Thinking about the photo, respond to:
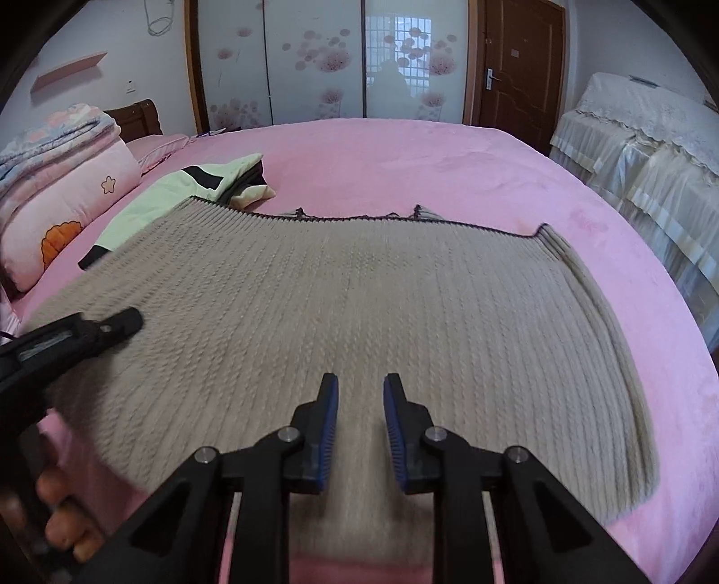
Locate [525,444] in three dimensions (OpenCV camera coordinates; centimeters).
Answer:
(10.5, 8.6, 13.6)

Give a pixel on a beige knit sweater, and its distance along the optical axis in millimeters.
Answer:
(359, 279), 234 millimeters

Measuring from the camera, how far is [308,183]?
455 millimetres

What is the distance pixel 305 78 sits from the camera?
1404mm

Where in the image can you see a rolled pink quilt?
(67, 180)

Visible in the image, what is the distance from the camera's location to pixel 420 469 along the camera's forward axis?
6.8 centimetres

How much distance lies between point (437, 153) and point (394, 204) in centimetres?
37.9

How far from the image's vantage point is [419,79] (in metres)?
1.347

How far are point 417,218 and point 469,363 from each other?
0.192m

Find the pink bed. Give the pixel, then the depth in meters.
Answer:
(404,157), 0.568 meters

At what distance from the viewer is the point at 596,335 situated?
0.620ft

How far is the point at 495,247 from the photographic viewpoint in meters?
0.273

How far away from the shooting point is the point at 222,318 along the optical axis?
0.645 ft

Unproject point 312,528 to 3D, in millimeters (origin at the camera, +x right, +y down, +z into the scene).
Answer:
(-24, 111, 105)

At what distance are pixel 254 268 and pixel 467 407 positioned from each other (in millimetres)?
211

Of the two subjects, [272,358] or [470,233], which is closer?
[272,358]

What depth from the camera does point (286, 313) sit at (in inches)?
8.06

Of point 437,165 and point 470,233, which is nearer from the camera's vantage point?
point 470,233

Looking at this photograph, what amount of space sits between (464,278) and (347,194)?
254 millimetres

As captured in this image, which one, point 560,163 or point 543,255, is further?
point 560,163
